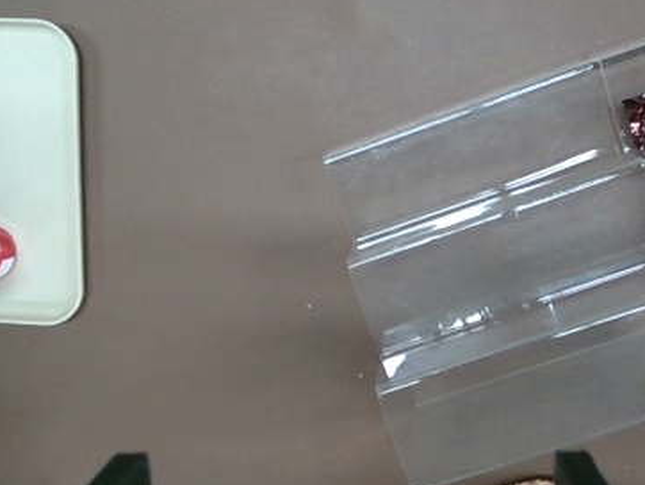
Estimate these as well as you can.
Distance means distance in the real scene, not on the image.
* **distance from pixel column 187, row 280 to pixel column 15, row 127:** 0.193 metres.
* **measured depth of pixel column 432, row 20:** 0.557 metres.
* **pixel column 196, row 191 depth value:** 0.613 metres.
